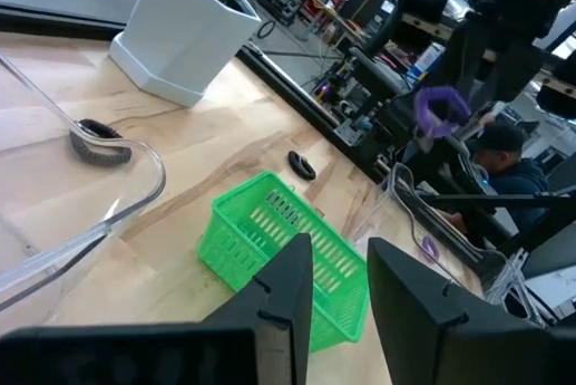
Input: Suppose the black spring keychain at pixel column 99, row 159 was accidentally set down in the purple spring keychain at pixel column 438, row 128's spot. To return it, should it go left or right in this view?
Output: left
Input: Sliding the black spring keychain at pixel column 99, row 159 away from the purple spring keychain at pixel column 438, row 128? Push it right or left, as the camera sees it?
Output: left
